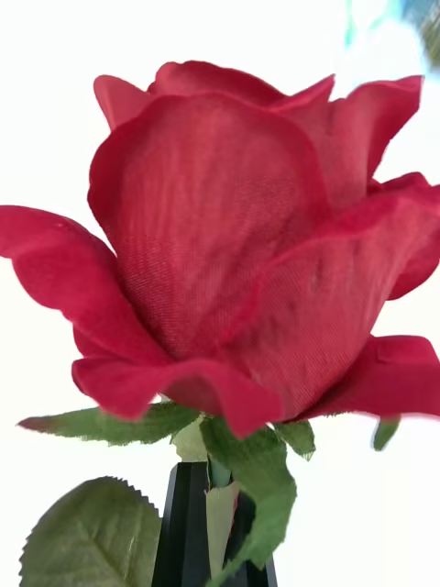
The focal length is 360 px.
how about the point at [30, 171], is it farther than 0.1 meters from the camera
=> yes
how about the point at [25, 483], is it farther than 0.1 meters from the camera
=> yes
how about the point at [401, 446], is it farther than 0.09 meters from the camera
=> yes
